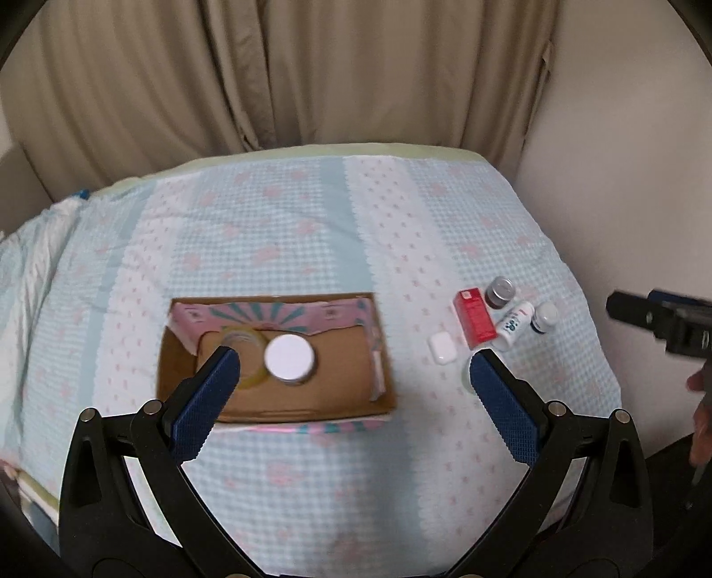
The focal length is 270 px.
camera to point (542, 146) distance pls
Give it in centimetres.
Approx. 69.2 centimetres
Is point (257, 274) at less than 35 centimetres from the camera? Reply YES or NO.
NO
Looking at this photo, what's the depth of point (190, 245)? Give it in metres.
Approx. 0.547 metres
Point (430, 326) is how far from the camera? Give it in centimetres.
Approx. 47.0 centimetres
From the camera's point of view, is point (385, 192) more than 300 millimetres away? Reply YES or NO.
YES
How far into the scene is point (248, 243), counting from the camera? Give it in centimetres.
Approx. 55.7 centimetres
